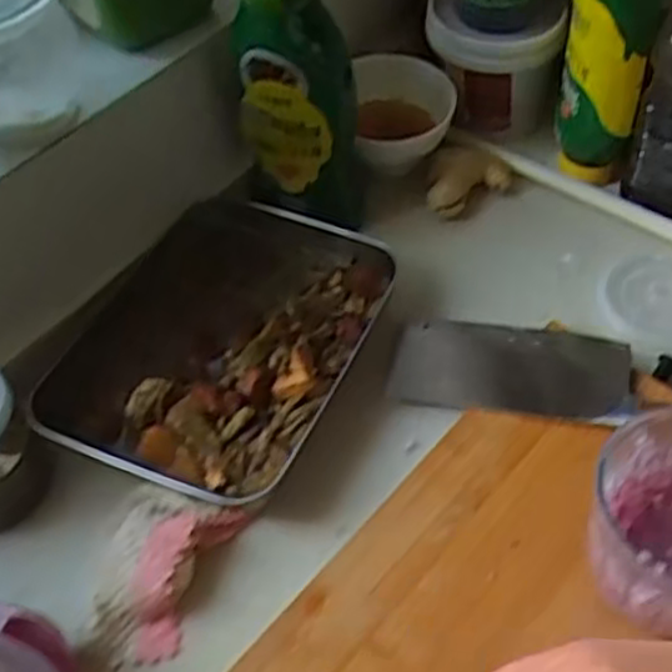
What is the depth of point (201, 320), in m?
0.641
